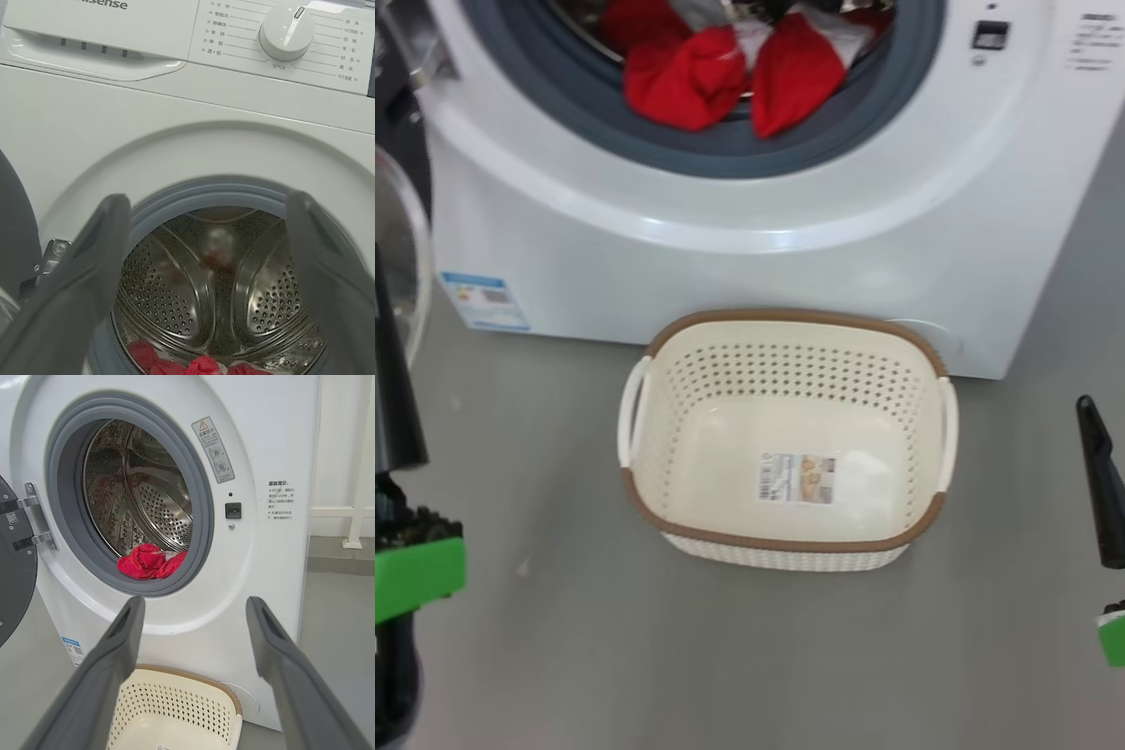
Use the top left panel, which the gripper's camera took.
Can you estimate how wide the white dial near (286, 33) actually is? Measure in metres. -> 0.056
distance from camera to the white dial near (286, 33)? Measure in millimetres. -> 399
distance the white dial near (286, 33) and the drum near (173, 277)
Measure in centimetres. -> 56.7
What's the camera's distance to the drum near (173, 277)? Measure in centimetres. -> 78.8
